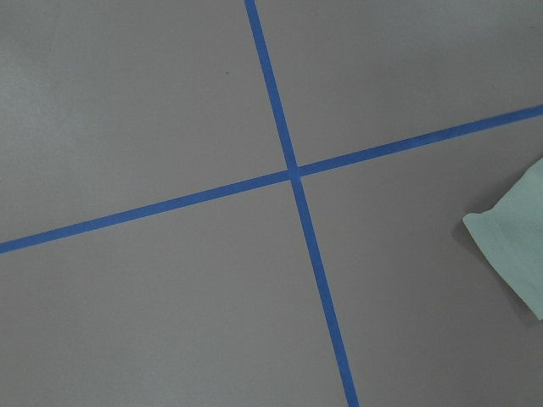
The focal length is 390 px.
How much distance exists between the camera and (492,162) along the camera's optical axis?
37.6 cm

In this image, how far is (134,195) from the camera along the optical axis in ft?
1.284

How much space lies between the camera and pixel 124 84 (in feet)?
1.309

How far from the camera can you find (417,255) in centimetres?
37.4

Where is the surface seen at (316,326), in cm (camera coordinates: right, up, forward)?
(4.3, -11.5, 37.5)

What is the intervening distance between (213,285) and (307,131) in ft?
0.576

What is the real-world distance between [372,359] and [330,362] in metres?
0.040

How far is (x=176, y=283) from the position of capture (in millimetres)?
384

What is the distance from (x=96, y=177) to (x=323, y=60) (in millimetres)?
254

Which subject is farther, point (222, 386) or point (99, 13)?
point (99, 13)

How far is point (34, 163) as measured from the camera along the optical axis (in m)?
0.399

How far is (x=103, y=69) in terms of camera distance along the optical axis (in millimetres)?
401

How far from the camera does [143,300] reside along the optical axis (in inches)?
15.16

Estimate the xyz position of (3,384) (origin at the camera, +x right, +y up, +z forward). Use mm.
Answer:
(-266, -177, 388)

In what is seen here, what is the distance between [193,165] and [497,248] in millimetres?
298

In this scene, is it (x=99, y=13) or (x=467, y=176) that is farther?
(x=99, y=13)

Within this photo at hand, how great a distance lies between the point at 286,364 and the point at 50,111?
34.5cm

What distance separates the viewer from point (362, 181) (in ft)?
1.250

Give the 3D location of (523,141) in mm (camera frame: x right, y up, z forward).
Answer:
(239, 62, 375)

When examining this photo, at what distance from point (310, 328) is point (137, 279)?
0.175 meters
